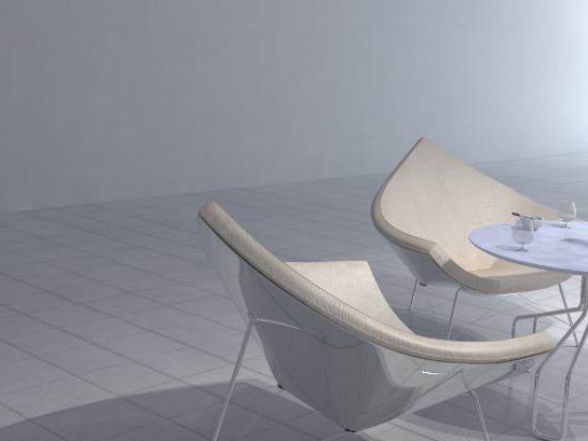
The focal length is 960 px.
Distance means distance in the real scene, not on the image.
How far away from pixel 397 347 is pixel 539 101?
8.64 m

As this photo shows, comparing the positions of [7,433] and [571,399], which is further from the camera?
[571,399]

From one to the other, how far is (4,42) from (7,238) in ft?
4.33

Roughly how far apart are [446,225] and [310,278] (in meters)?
1.19

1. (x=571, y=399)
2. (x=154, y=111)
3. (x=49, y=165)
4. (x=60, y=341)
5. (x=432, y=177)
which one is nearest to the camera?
(x=571, y=399)

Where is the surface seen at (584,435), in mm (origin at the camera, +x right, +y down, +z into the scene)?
(871, 645, 2858)

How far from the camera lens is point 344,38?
795cm

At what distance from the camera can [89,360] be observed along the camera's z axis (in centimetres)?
344

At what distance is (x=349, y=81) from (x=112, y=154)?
2.35 m

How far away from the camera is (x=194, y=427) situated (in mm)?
2881

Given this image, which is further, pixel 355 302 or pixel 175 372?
pixel 175 372

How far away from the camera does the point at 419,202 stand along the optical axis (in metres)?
3.86

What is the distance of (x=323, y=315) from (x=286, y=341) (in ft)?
0.66

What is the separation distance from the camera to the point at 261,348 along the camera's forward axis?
250 centimetres

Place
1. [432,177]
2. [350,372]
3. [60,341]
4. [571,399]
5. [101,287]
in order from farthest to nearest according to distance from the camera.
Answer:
[101,287] > [432,177] > [60,341] > [571,399] > [350,372]

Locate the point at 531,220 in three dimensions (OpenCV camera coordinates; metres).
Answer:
(0.79, 0.00, 3.16)

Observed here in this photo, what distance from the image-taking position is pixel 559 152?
10656 millimetres

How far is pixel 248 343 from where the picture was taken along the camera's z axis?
12.0 ft

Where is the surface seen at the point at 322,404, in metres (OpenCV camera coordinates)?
(0.07, 0.44, 2.34)

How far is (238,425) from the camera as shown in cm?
290

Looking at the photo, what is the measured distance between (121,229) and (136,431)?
9.72ft

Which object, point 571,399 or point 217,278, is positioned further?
point 217,278

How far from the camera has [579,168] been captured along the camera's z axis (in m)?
9.39
